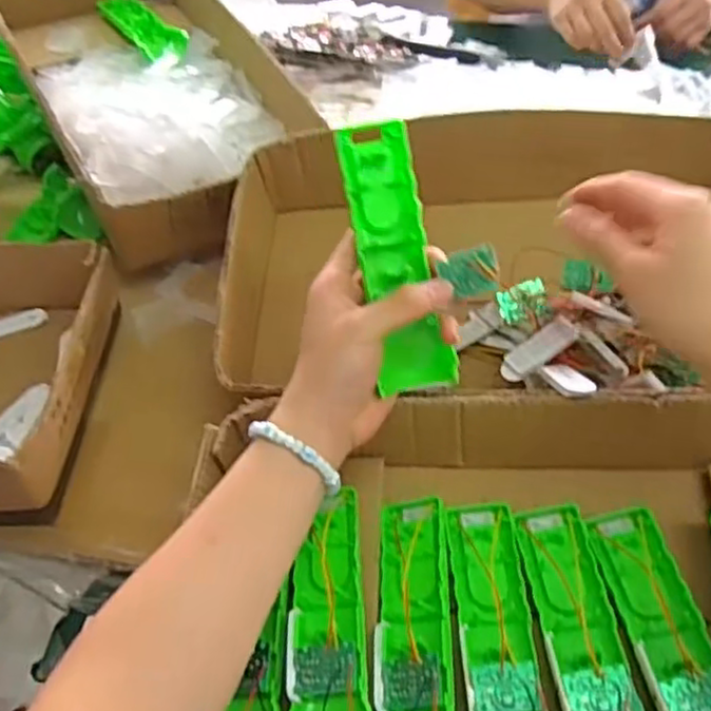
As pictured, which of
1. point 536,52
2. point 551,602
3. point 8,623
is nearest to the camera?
point 551,602

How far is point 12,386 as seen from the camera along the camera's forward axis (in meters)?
0.594

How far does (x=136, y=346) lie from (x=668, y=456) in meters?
0.427

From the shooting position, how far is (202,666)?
0.360 meters

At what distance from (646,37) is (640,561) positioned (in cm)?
65.2

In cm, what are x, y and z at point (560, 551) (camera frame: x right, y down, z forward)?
(12.6, 12.0, 45.2)

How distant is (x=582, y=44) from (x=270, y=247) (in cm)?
48.3

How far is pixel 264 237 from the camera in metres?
0.619

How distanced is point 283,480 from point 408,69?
64.8 cm

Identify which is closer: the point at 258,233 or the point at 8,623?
the point at 8,623

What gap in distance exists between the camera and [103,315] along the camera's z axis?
1.906ft

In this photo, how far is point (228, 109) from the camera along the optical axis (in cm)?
72.9

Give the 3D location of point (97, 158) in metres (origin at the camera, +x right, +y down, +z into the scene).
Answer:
(-0.236, -0.180, 0.674)

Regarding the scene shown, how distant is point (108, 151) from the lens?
2.216ft

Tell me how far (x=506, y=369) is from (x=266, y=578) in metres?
0.218

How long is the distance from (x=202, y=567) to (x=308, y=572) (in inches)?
3.83

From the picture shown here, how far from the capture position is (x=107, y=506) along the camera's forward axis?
0.540 m

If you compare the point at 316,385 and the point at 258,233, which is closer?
the point at 316,385

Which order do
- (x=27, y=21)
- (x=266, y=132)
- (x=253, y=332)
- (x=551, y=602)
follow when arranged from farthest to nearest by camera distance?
(x=27, y=21), (x=266, y=132), (x=253, y=332), (x=551, y=602)

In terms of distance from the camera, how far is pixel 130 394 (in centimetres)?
60.9

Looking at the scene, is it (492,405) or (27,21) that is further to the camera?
(27,21)

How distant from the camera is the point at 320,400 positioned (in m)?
0.418

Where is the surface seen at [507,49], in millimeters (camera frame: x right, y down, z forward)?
(208, -418, 1003)
